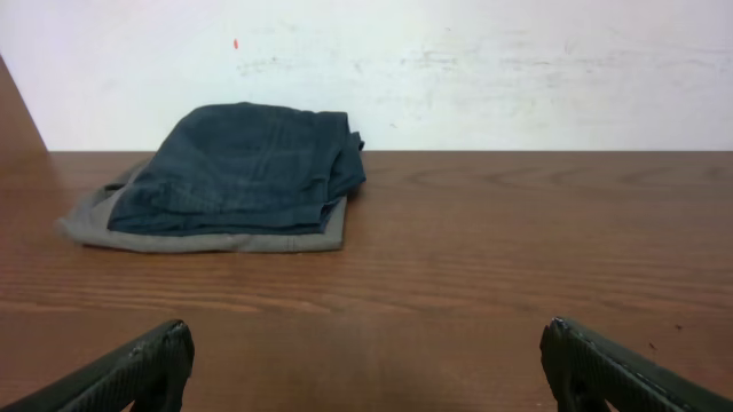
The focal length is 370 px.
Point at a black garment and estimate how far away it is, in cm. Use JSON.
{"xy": [250, 172], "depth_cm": 44.6}
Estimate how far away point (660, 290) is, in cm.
34.1
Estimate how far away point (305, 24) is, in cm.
51.3
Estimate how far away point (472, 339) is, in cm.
29.5
